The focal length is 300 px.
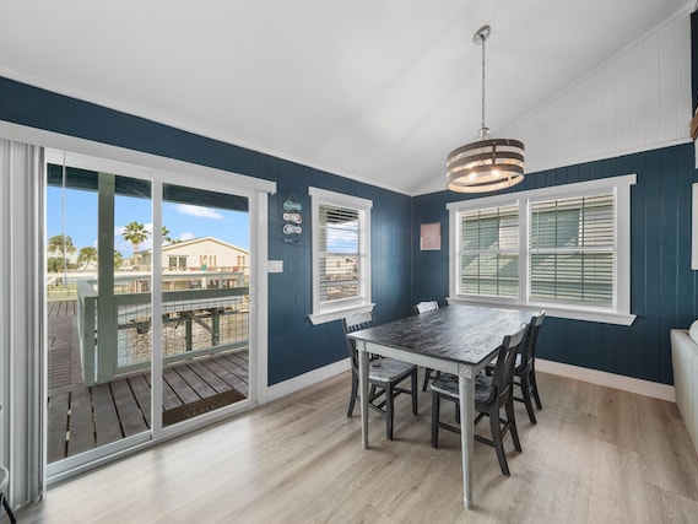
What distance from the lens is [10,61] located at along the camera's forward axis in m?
1.70

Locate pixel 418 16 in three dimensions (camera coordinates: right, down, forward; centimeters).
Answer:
(50, -176, 216)

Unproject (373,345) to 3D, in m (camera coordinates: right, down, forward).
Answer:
(0.17, 0.59, 2.12)

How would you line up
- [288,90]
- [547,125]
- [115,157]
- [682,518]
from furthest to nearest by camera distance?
[547,125], [288,90], [115,157], [682,518]

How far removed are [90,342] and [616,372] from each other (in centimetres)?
526

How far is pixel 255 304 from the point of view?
2896mm

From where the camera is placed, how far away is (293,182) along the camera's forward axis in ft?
10.4

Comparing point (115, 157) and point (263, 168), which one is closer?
point (115, 157)

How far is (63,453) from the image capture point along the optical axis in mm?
2091

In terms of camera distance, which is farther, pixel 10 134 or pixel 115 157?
pixel 115 157

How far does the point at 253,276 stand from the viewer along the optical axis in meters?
2.89

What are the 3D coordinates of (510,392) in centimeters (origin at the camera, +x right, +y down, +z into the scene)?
(111, 89, 204)

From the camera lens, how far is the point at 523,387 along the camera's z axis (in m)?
2.48

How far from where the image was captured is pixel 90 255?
2.56m

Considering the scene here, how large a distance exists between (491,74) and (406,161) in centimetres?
132

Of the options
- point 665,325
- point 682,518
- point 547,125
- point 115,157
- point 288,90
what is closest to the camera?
point 682,518

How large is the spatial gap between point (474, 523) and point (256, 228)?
2629 mm

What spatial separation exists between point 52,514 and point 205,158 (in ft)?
7.97

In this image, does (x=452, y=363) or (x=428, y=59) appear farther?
(x=428, y=59)

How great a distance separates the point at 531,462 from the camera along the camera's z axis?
2002 mm

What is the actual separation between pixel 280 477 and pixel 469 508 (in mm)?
1120

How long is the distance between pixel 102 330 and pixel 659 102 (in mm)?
5787

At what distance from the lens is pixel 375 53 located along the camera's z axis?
7.69ft
